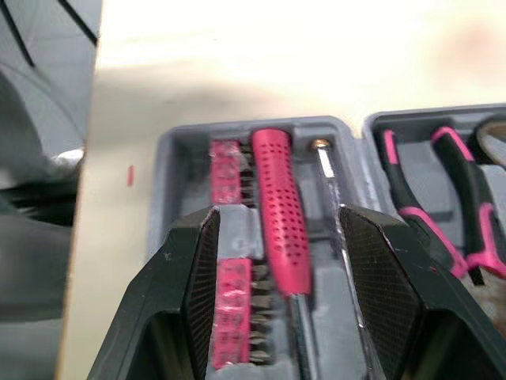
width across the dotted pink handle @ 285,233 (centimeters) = 2
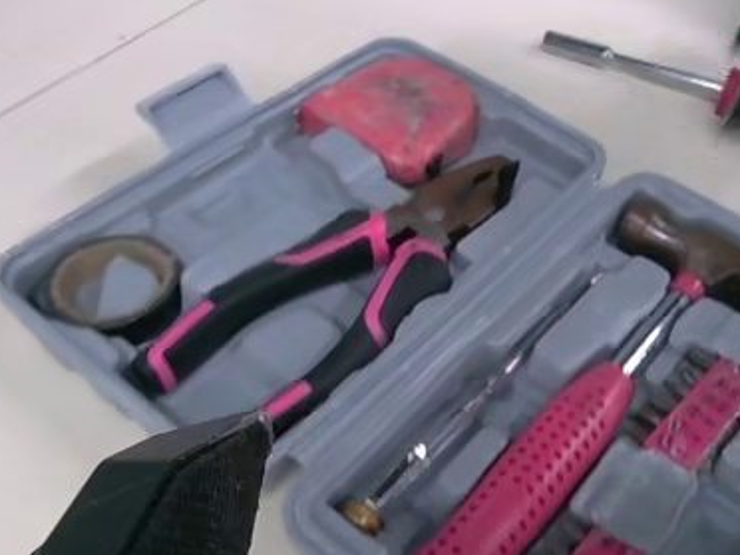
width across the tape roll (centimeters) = 4
